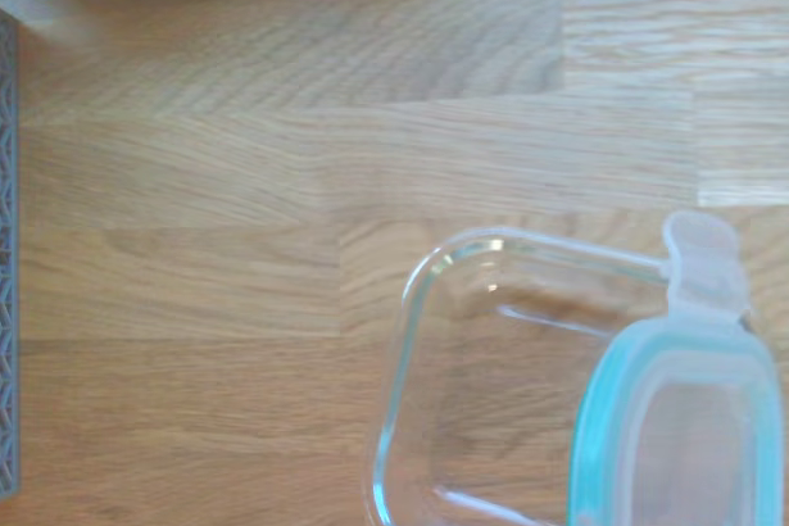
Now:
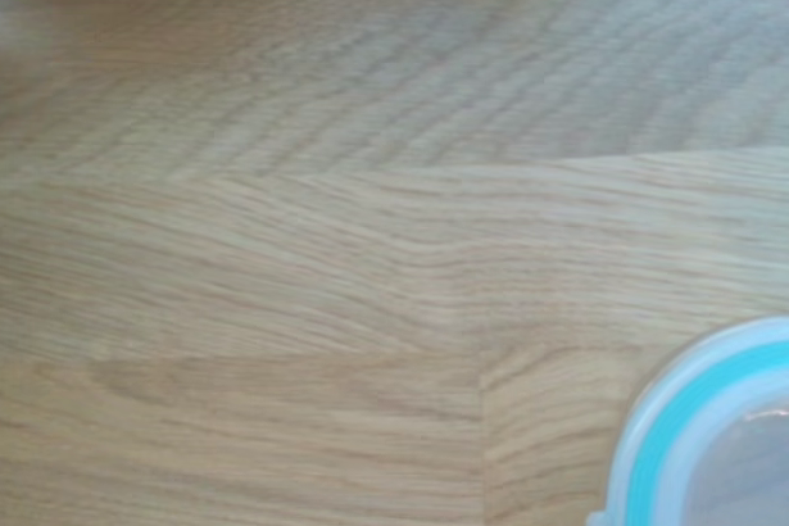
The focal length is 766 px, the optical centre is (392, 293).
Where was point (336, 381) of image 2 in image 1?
[250, 243]
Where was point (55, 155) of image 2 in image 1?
[87, 104]
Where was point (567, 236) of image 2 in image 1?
[391, 151]
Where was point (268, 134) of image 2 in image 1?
[214, 89]
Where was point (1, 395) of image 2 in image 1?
[49, 252]
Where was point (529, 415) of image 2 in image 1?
[366, 263]
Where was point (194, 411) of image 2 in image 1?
[164, 261]
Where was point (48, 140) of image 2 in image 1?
[83, 94]
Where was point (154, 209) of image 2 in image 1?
[144, 136]
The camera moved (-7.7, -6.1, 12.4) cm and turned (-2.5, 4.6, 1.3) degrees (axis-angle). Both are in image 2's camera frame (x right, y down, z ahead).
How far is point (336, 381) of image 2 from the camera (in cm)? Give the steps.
Same point in image 1: (250, 243)
Lens distortion: small
Without the rotation = (250, 243) rotated by (2.5, -4.6, -1.3) degrees = (183, 212)
Disparity in y = 212 - 381 = -169 px
Pixels from centre = 212 - 293 = -81 px
Depth = (focal length × move down - pixels from centre × move ahead) / disparity = (766 × (-6.1) - (-81) × 12.4) / (-169) = (-4672.6 - (-1004.4)) / (-169) = -3668.2 / (-169) = 21.7 cm
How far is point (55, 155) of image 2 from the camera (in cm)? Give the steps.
Same point in image 1: (87, 104)
Lens distortion: small
Without the rotation = (87, 104) rotated by (2.5, -4.6, -1.3) degrees = (4, 68)
Disparity in y = 68 - 155 = -87 px
Pixels from centre = 68 - 293 = -225 px
Depth = (focal length × move down - pixels from centre × move ahead) / disparity = (766 × (-6.1) - (-225) × 12.4) / (-87) = (-4672.6 - (-2790)) / (-87) = -1882.6 / (-87) = 21.6 cm
